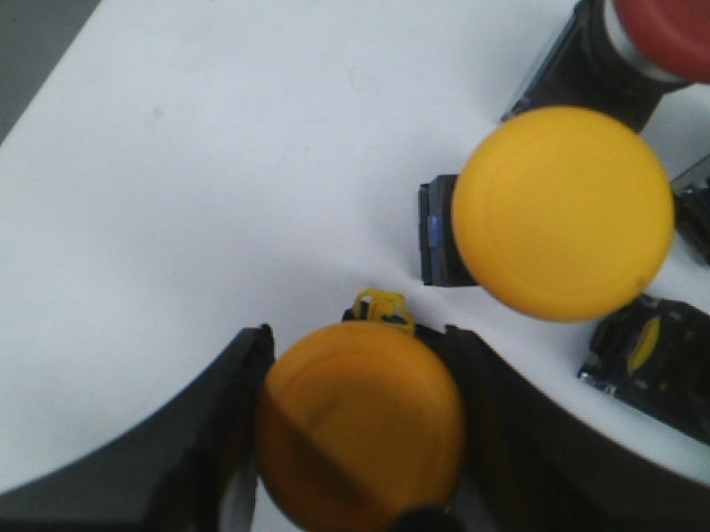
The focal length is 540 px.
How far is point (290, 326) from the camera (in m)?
0.169
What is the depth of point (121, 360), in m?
0.169
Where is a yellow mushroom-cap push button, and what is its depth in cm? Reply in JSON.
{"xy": [563, 202], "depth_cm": 9.6}
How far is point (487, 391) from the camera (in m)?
0.093
